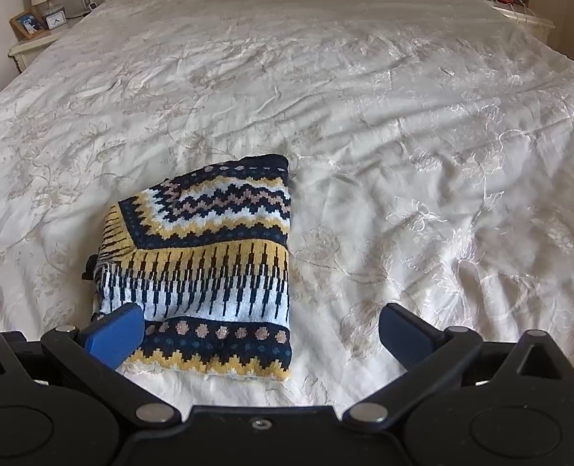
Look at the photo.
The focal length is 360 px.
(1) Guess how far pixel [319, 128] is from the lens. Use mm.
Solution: 569 mm
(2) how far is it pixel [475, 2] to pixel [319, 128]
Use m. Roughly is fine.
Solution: 1.06 m
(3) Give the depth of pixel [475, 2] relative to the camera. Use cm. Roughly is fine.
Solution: 101 cm
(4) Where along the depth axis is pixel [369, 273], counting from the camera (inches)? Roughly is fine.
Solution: 15 in
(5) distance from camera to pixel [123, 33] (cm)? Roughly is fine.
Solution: 99 cm
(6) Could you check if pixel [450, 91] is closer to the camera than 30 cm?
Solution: no
